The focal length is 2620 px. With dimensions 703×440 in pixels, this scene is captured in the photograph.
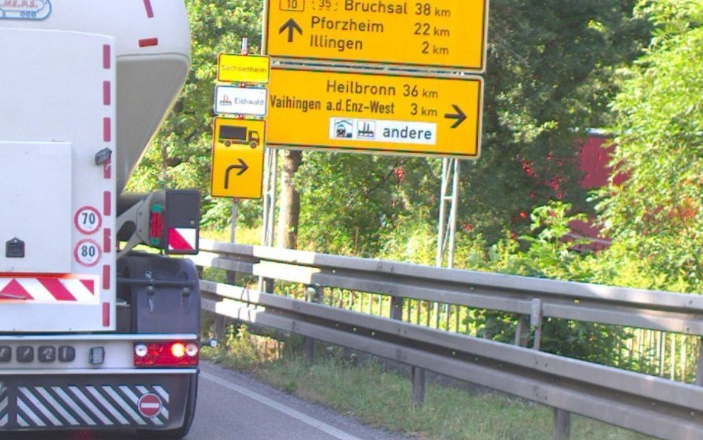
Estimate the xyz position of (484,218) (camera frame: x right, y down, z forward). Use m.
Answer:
(1.91, -0.02, 37.79)

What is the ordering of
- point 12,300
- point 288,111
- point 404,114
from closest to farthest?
point 12,300 → point 288,111 → point 404,114

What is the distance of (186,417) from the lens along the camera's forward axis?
16856mm

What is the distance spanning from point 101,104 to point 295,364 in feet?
25.3

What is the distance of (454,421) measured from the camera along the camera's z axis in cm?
1880

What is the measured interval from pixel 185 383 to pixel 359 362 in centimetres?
668

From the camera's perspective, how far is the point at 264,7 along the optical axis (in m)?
37.6

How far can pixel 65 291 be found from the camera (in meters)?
16.6

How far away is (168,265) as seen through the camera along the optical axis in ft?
56.8

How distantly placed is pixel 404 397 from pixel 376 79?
1164 cm

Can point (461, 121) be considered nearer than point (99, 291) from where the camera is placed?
No

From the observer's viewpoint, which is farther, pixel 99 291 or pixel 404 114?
pixel 404 114

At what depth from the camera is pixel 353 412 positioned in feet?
66.1

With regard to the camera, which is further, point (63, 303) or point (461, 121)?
point (461, 121)

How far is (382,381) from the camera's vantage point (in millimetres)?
21944

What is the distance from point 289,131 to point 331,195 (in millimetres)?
16405

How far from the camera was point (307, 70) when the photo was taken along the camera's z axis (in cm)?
3155

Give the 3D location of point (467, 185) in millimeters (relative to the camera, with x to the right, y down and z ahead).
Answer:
(1641, -489, 37285)

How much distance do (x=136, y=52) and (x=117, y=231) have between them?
48.2 inches

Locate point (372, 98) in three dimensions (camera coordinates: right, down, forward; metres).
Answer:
(0.25, -1.45, 31.62)

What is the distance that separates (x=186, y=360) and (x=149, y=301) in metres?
1.35

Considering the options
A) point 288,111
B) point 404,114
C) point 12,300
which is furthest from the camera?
point 404,114

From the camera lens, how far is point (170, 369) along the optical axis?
16.7 m
